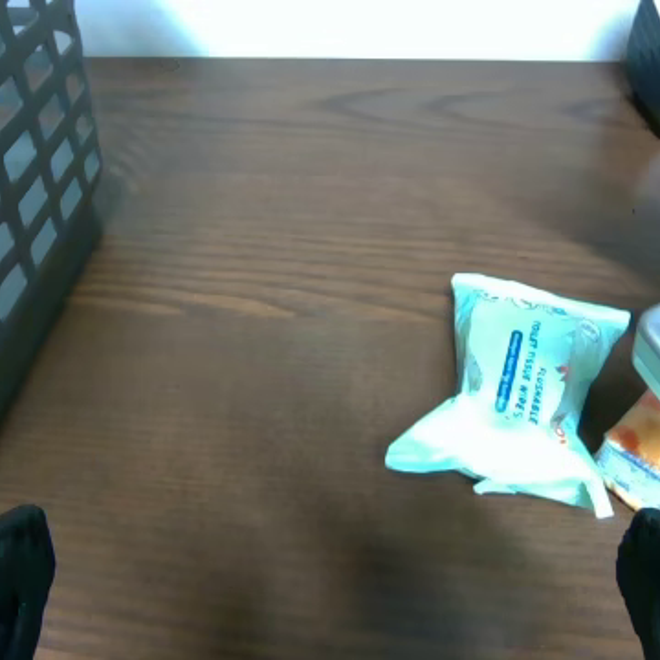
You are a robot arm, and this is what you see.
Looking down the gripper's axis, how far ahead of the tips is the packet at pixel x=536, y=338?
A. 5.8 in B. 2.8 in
A. 5.8 in
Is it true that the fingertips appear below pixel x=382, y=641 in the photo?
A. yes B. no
B. no
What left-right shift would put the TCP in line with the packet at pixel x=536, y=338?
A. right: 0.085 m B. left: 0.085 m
A. right: 0.085 m
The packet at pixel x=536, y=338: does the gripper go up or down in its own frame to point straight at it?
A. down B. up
A. down
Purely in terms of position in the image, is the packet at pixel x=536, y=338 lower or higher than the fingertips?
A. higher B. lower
A. higher
